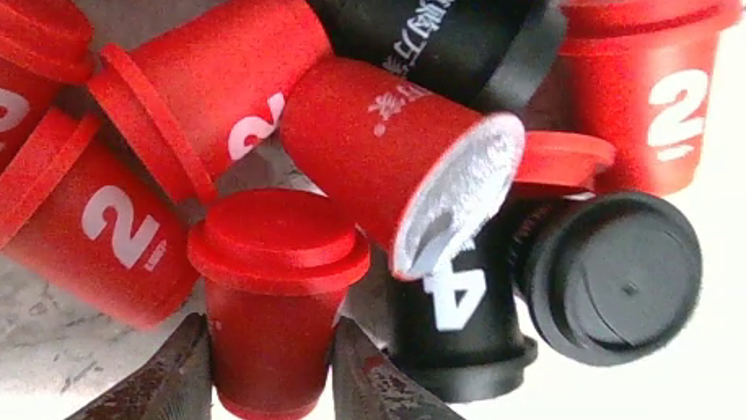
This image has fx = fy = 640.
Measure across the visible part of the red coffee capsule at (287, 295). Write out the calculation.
Real span: about 5.1 cm
Edges: (266, 189), (310, 411)
Span in pixels = sqrt((310 - 266)^2 + (411 - 189)^2) = 226 px
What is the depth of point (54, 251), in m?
0.12
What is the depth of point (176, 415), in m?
0.09
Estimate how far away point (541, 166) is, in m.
0.12
